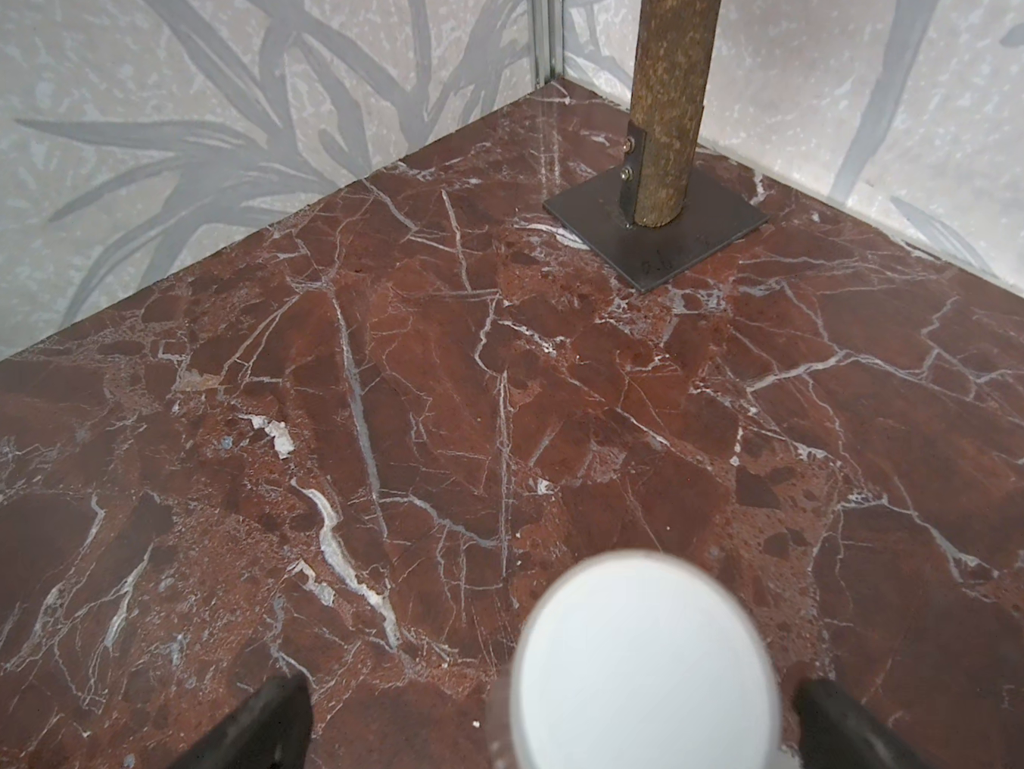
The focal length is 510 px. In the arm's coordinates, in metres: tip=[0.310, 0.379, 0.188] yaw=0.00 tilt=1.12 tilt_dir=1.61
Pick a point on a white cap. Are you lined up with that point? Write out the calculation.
White cap: pixel (645, 704)
Going straight down, the gripper lands at: (549, 698)
Gap right in the image ≈ 0.015 m
Gap up in the image ≈ -0.005 m
Image right, in the arm's axes = (cos(yaw), sin(yaw)) = (cos(0.00), sin(0.00)) = (1.000, 0.000)
Image up, in the arm's axes = (-sin(yaw), cos(yaw)) = (0.000, 1.000)
Move = gap right * image right + gap up * image up = 0.015 * (1.000, 0.000) + (-0.005) * (0.000, 1.000) = (0.015, -0.005) m
Target = tip + move = (0.310, 0.379) + (0.015, -0.005) = (0.325, 0.374) m
Length of the move = sqrt(0.015^2 + (-0.005)^2) = 0.016 m
Lined up (within 0.02 m)? 0.016 < 0.02, so yes
